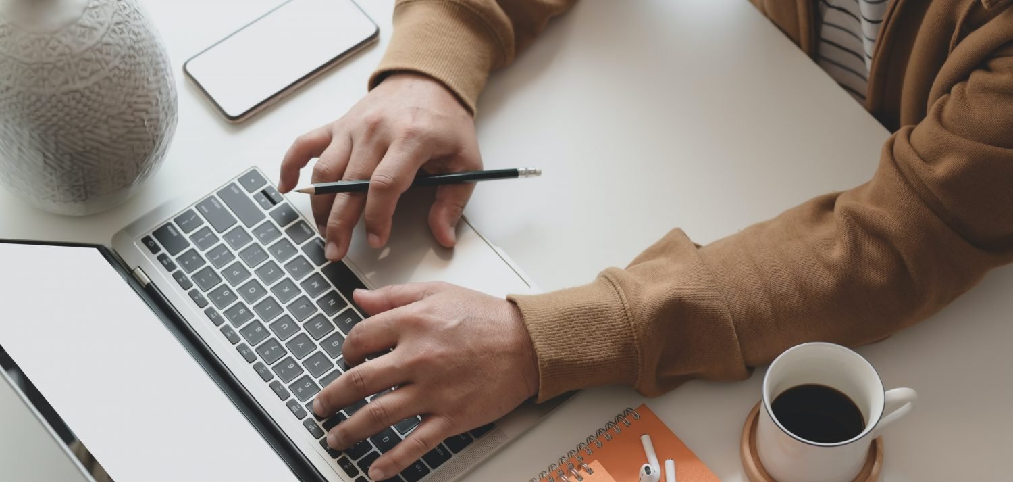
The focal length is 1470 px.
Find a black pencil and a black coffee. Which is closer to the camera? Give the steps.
Black pencil: pixel (427, 180), depth: about 109.2 cm
Black coffee: pixel (818, 414), depth: about 95.6 cm
Comparison: 95.6 < 109.2
Answer: black coffee
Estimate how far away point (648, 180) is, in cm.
111.4
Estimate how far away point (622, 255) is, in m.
1.083
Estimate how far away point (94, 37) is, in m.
0.971
